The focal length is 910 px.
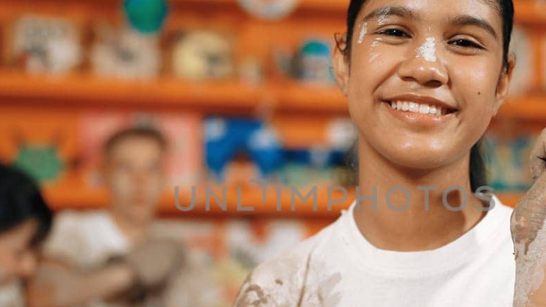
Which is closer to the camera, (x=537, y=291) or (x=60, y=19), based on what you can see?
(x=537, y=291)

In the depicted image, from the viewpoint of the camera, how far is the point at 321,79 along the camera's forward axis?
3.38m

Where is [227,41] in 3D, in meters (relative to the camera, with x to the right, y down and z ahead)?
(-0.17, -0.41, 3.40)

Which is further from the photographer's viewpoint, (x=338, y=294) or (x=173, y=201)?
(x=173, y=201)

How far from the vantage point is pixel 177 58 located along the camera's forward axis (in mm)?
3324

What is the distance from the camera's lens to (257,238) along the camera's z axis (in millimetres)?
3424

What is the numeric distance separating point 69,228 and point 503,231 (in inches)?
85.0

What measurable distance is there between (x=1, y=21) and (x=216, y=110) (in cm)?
83

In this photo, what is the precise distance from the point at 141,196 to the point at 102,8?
2.91 ft

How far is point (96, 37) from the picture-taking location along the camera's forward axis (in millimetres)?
3329

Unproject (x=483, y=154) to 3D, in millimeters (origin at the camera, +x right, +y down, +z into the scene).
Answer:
(257, 1, 1094)

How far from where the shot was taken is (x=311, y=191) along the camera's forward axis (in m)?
2.85

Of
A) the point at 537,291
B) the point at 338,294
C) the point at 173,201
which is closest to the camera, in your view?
the point at 537,291

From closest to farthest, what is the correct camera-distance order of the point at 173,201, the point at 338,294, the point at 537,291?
the point at 537,291, the point at 338,294, the point at 173,201

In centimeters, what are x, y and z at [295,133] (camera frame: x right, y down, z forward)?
(9, -8, 352)

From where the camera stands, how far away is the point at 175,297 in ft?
8.97

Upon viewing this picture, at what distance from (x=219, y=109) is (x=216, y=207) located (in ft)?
1.22

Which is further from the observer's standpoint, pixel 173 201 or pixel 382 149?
pixel 173 201

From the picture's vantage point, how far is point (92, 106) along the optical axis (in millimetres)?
3394

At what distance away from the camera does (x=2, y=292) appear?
2.32 m

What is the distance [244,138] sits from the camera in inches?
133

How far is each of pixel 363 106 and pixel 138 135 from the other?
2.01m

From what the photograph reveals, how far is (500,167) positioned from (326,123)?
0.69m
